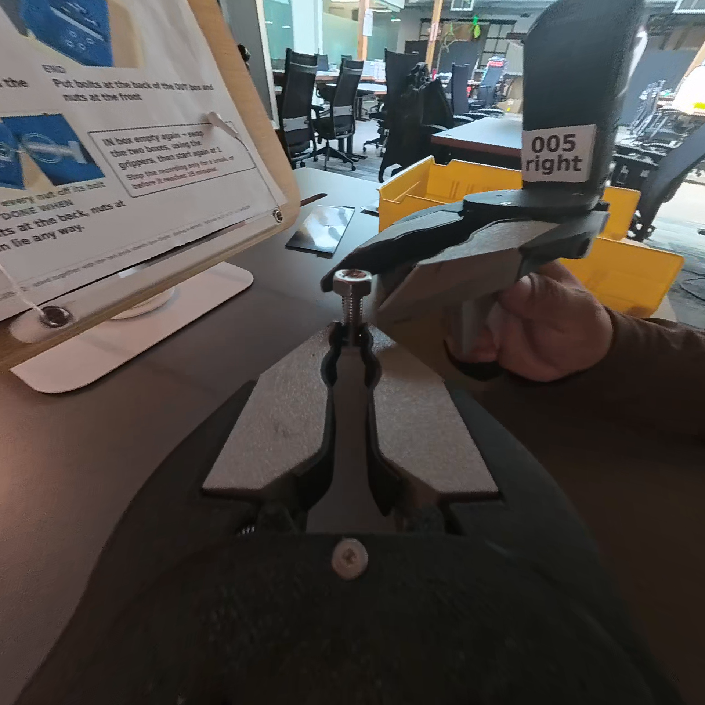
Comparing point (51, 371) and point (285, 684), the more distant object is point (51, 371).
Point (114, 239) lies at a distance from point (638, 362) of about 37.4 centimeters.
In camera coordinates, point (349, 152) has a depth of 401.3 centimeters.
